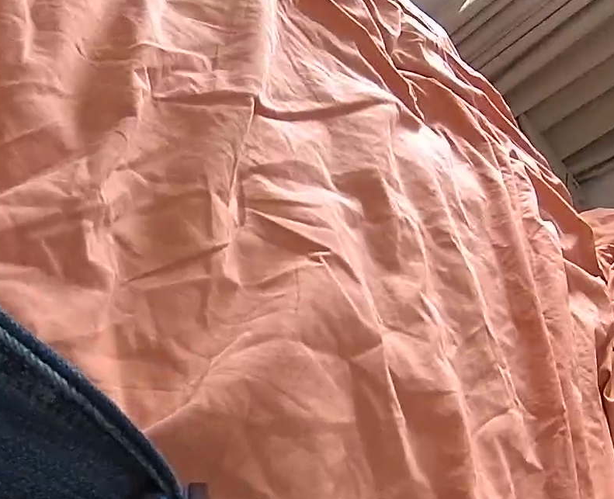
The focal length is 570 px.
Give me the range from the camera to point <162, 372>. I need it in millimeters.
Maybe 186 mm.
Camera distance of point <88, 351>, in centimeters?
Point <88, 351> sits about 16.7 cm away.
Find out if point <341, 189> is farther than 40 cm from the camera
no
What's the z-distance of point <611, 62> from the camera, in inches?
Roughly 53.9 in from the viewpoint.
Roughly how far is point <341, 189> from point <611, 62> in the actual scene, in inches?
It's about 55.7 in.
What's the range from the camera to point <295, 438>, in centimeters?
I'd say 20.3 cm.
